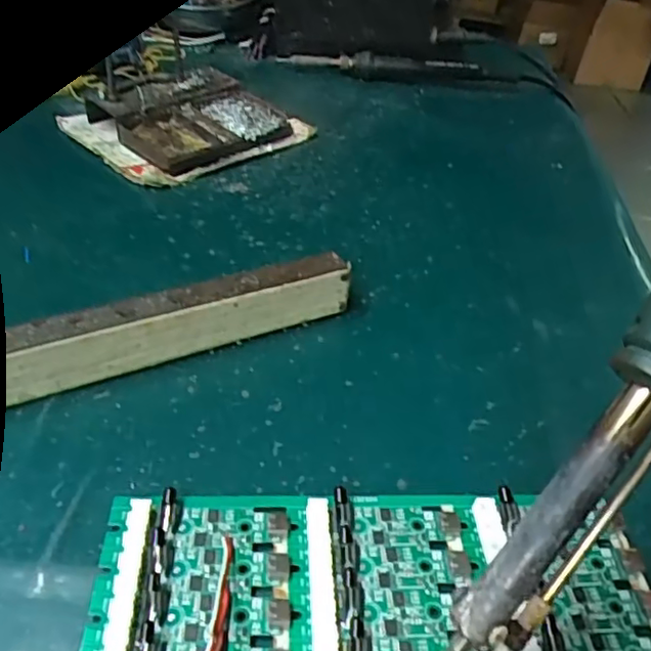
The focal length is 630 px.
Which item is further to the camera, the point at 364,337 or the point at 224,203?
the point at 224,203

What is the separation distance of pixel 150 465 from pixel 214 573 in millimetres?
56

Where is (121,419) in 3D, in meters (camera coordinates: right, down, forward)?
(-0.086, 0.039, 0.265)

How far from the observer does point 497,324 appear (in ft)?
1.085

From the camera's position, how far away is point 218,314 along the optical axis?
289 mm

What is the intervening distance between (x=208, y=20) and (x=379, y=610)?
1.841 ft

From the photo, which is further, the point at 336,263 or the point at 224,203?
the point at 224,203

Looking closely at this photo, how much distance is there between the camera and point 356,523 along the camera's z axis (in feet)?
0.765

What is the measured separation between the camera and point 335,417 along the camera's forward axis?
0.277 meters

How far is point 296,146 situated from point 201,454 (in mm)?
284

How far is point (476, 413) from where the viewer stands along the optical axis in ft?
0.933

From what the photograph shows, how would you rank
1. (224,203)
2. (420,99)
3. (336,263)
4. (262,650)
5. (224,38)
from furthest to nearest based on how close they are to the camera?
(224,38) > (420,99) > (224,203) > (336,263) > (262,650)

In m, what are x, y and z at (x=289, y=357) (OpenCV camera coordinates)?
(-0.017, 0.015, 0.303)

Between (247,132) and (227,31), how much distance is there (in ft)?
0.727

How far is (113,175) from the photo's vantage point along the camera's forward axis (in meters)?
0.416

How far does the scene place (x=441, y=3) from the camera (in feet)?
1.928

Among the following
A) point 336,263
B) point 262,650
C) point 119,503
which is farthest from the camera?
point 336,263

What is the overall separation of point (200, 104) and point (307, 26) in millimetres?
171

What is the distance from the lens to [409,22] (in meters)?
0.581

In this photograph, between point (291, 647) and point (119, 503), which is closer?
point (291, 647)

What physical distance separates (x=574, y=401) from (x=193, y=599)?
0.189 metres

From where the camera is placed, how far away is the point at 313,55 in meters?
0.581

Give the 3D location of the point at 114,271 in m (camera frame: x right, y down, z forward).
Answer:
(-0.114, -0.029, 0.339)
